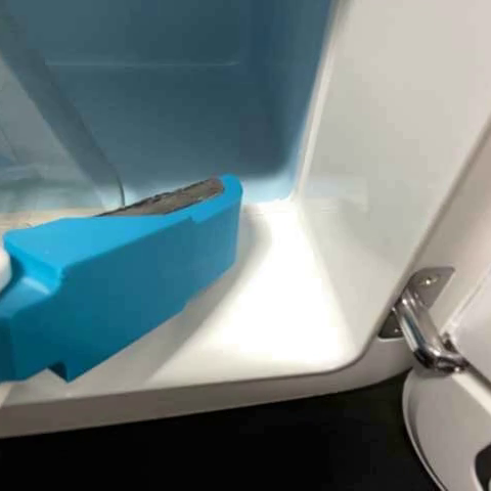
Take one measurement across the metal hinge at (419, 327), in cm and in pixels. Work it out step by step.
Actual size ≈ 2.5 cm
Edges: (412, 275), (426, 367)
Apparent size = sqrt((426 - 412)^2 + (367 - 275)^2) = 93 px
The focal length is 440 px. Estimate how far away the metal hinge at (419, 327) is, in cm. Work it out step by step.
Depth = focal length * actual size / apparent size = 440 * 2.5 / 93 = 11.8 cm
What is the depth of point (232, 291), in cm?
16.8
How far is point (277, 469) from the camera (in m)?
0.155
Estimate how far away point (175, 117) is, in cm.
23.8
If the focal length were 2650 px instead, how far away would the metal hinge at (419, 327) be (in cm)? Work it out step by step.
Depth = focal length * actual size / apparent size = 2650 * 2.5 / 93 = 71.2 cm
